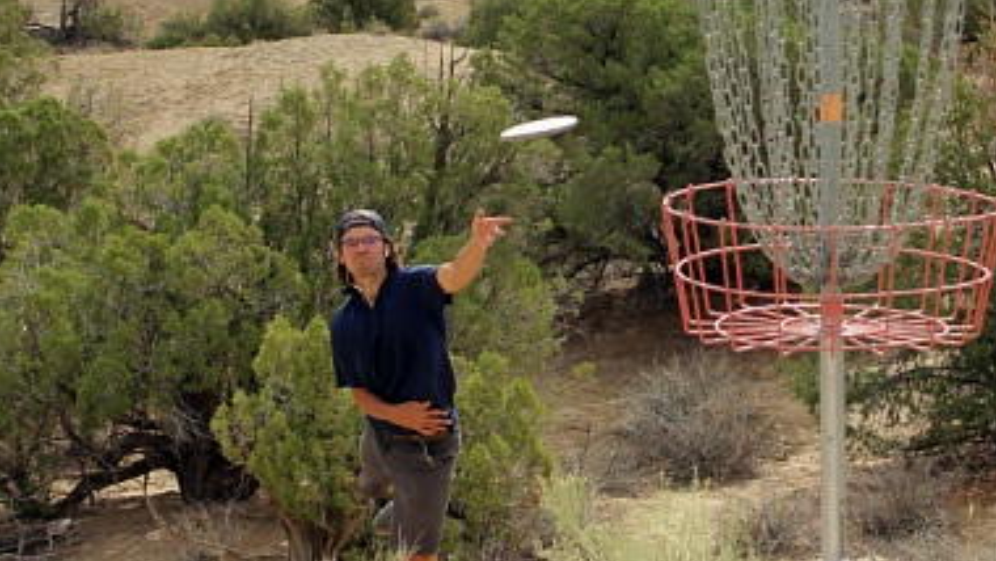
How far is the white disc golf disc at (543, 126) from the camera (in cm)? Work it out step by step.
Edge pixels: (499, 136), (578, 121)
Physical span ≈ 22.8 cm
Apparent span = √((578 − 499)² + (136 − 121)²) = 80 px
Focal length ≈ 1770 px
Distance = focal length × physical span / apparent span = 1770 × 22.8 / 80 = 504.4 cm
